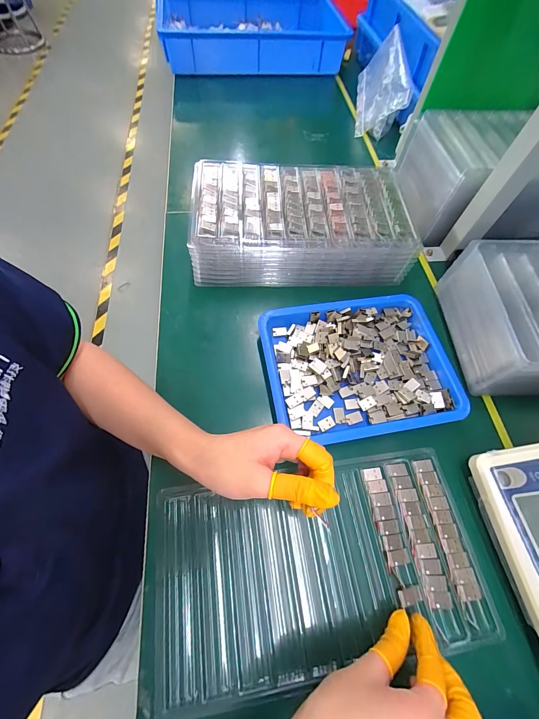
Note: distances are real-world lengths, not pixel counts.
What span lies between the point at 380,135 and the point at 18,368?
2.417 feet

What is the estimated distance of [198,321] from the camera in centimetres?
40.1

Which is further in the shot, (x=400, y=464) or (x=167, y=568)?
(x=400, y=464)

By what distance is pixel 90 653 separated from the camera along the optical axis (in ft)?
1.124

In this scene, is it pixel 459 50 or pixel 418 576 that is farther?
pixel 459 50

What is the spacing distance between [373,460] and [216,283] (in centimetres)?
30.1

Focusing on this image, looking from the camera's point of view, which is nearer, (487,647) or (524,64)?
(487,647)

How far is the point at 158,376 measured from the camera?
0.357 metres

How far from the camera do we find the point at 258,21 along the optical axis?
2.617 feet

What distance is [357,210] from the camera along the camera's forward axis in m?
0.406

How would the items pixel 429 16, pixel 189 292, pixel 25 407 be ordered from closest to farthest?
pixel 25 407
pixel 189 292
pixel 429 16

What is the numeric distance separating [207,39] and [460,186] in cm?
66.8

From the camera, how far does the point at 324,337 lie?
1.215ft

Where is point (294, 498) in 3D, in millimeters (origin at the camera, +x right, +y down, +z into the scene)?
(18, 102, 222)

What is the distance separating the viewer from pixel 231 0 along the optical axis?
782 millimetres

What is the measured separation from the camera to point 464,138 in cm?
49.1

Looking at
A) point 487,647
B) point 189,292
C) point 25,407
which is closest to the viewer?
point 25,407

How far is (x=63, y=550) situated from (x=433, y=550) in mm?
323

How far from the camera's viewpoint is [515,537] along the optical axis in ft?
0.885

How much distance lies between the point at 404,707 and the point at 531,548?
17.5 cm

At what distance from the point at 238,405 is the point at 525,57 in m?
0.677

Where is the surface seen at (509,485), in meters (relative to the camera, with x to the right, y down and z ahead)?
(0.231, 0.121, 0.291)

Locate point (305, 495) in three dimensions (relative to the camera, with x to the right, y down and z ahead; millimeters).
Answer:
(26, 98, 217)
